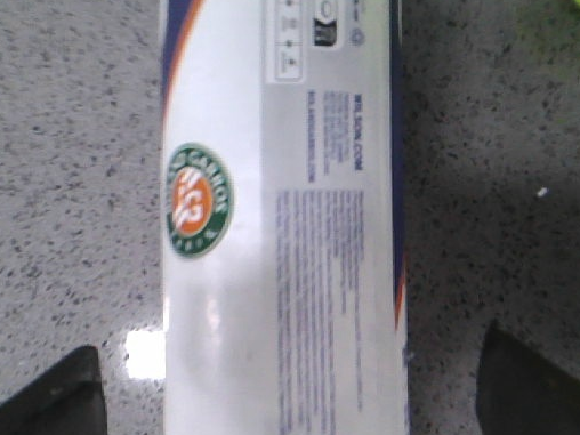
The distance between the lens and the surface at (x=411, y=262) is 8 in.
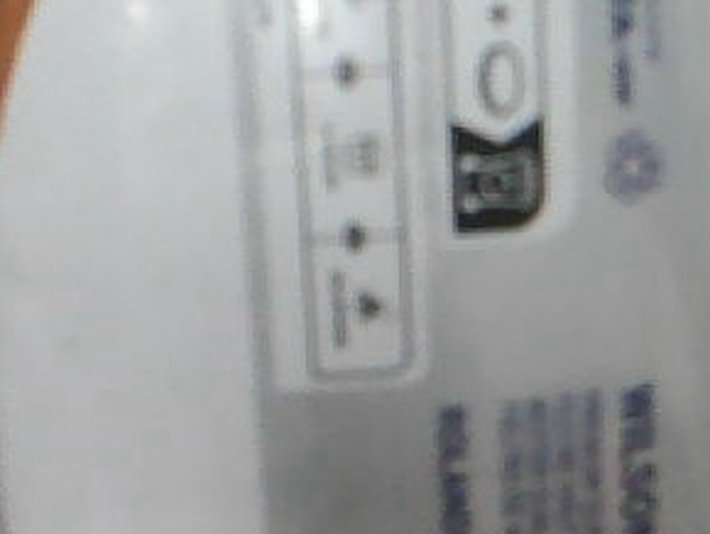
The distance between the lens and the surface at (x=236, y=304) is 3 in.
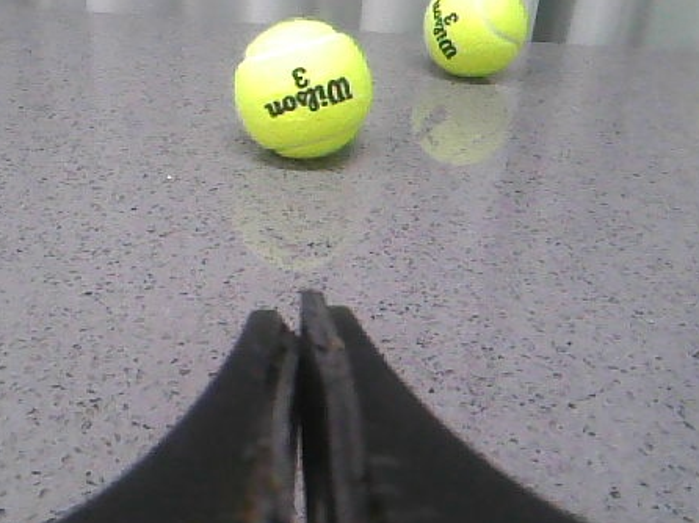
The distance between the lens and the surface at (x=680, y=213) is 14 in.
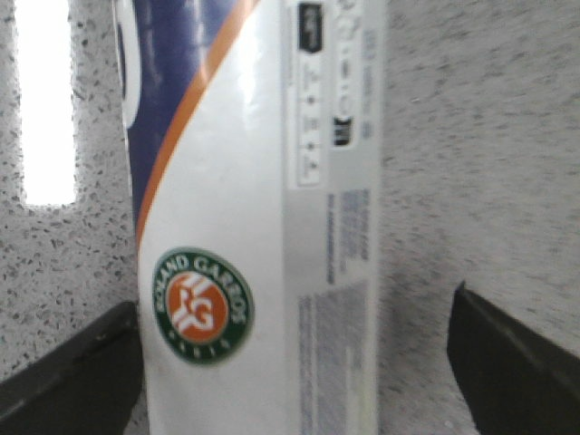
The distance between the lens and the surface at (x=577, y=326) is 9 in.
